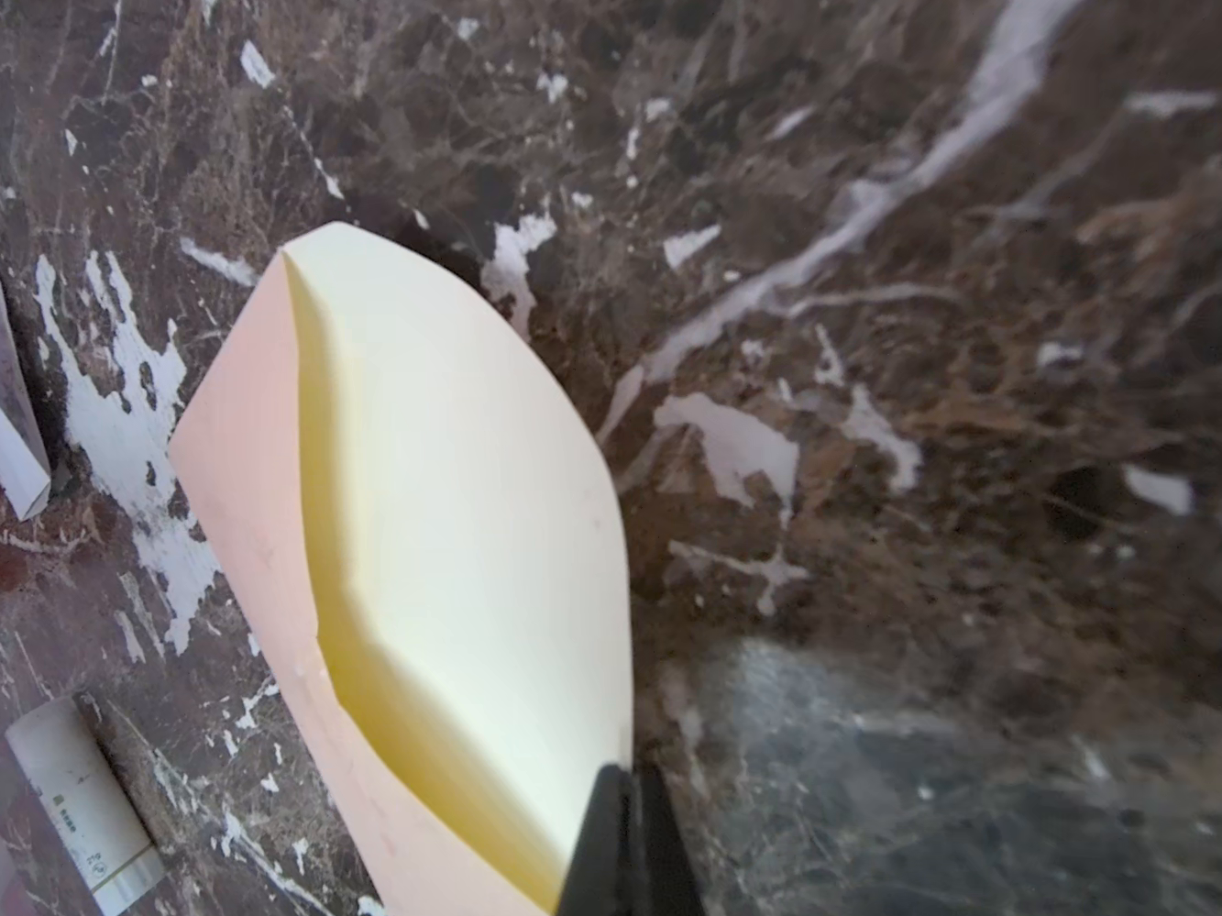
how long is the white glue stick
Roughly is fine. approximately 4 inches
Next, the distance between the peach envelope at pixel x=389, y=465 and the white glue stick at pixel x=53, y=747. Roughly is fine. approximately 12 inches
